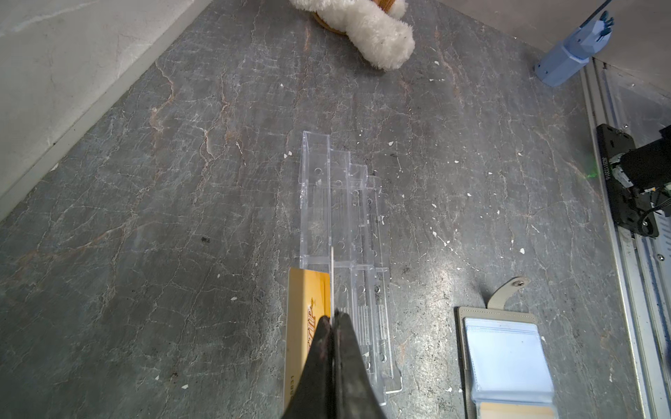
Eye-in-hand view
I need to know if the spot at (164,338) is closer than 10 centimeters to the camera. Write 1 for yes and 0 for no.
0
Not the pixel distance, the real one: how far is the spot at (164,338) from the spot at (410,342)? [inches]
My estimate is 9 inches.
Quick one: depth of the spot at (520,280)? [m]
Somewhere near 0.25 meters.
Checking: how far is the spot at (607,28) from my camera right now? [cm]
The depth is 39 centimeters.
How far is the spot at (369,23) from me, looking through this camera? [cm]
It's about 34 centimeters away.
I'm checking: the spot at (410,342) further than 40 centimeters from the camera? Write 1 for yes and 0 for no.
0
